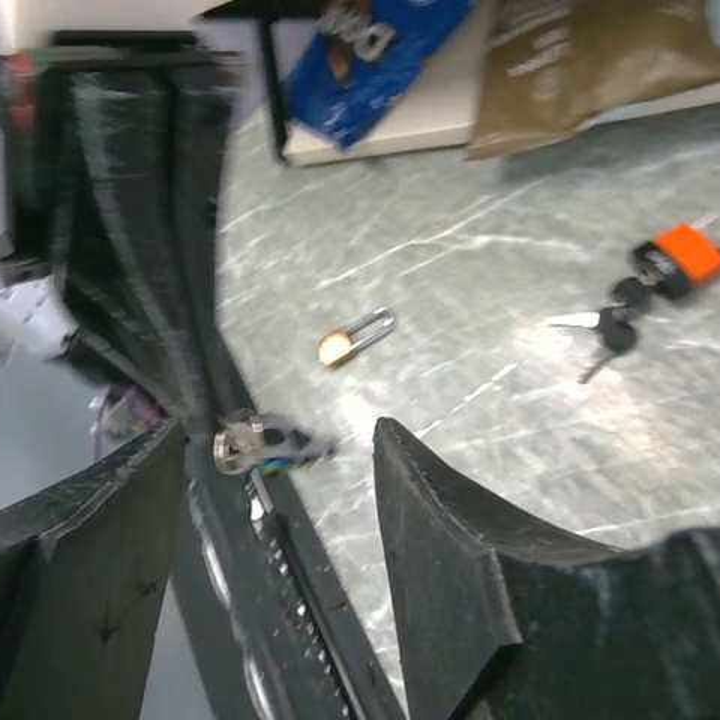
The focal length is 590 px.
Q: Which way must the key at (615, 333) move to reach the small brass padlock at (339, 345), left or right?
A: Left
Q: If we drive the gripper forward 55 cm, do the fingertips stop short of the point where they'd be even with the small brass padlock? Answer yes or no.
A: No
